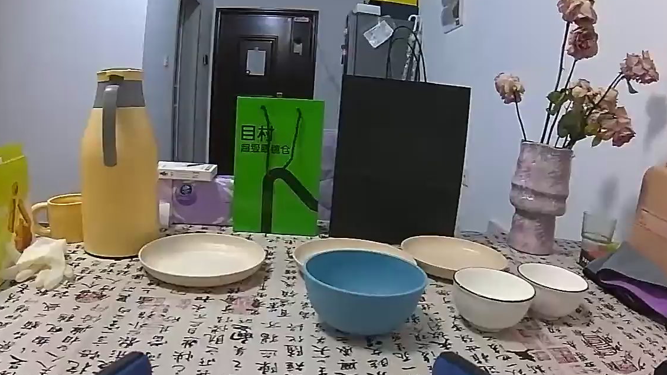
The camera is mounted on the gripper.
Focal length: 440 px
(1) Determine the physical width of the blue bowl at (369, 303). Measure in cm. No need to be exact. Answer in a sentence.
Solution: Width-wise, the blue bowl at (369, 303) comes in at 13 cm.
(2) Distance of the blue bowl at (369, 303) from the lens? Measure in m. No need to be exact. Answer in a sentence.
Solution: The blue bowl at (369, 303) is at a depth of 0.48 m.
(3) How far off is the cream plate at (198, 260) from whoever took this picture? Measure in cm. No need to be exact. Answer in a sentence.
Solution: Along the camera's viewing axis, the cream plate at (198, 260) is 74 cm out.
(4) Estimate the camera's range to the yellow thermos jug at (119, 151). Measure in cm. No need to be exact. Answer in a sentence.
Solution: From the lens, the yellow thermos jug at (119, 151) is about 68 cm away.
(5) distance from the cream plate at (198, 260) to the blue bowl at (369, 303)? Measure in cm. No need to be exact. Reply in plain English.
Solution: Straight-line distance, the cream plate at (198, 260) to the blue bowl at (369, 303): 36 cm.
